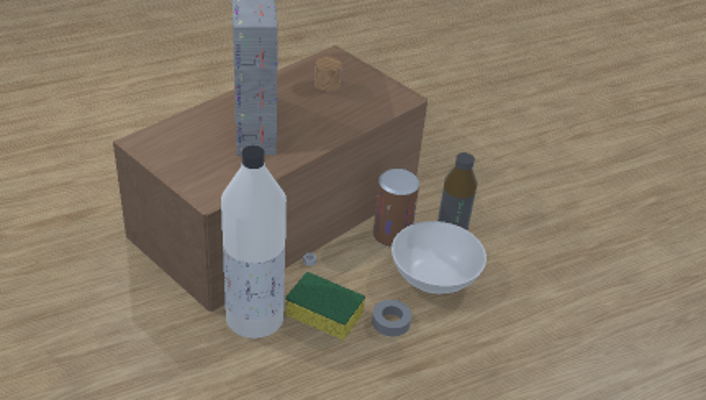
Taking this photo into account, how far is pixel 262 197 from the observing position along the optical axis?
1.173 m

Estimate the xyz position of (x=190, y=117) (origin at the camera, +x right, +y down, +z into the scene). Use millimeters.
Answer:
(-257, -130, 1415)

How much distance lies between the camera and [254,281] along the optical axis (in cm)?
124.7

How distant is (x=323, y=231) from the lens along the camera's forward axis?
1470 mm

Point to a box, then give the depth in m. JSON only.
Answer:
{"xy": [254, 61], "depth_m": 1.247}

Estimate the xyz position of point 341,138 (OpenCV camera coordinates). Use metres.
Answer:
(-0.019, -0.095, 1.398)

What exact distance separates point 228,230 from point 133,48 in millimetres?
873

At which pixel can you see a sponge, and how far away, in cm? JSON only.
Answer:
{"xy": [325, 305], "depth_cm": 133.0}

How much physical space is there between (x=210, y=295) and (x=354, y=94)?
0.418 metres

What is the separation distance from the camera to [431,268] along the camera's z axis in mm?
1461

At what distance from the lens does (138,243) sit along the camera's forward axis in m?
1.448

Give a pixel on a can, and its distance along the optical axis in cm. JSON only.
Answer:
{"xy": [395, 204], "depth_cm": 143.4}

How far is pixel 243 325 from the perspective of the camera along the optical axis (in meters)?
1.308

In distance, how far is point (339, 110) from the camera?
1.457 metres

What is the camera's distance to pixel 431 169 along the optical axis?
1.674 meters

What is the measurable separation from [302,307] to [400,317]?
155mm

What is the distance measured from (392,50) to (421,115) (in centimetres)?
53.3
